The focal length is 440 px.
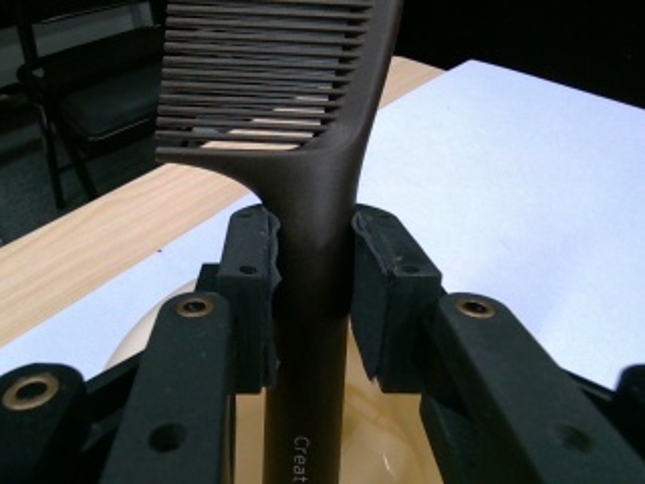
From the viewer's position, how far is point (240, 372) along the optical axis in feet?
0.268

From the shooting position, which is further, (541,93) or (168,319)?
(541,93)

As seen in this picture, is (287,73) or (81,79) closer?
(287,73)

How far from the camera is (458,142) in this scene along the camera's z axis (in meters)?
0.360

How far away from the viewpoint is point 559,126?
0.388m

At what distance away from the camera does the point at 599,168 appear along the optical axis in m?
0.345

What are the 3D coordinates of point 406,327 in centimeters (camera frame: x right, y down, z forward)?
(1.5, 1.6, 8.3)

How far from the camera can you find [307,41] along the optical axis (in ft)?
0.318

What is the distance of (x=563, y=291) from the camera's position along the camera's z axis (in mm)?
254

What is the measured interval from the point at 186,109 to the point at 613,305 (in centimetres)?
25.0

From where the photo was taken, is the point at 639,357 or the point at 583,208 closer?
the point at 639,357

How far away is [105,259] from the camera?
0.274 meters

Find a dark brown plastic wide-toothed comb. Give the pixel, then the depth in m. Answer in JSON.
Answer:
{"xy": [311, 251], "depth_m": 0.101}

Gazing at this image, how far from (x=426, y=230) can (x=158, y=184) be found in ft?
0.664

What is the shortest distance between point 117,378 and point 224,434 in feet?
0.095

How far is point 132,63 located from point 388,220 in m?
1.041

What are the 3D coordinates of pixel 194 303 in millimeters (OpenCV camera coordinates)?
(-22, 11, 74)

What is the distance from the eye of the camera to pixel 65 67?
0.911 m
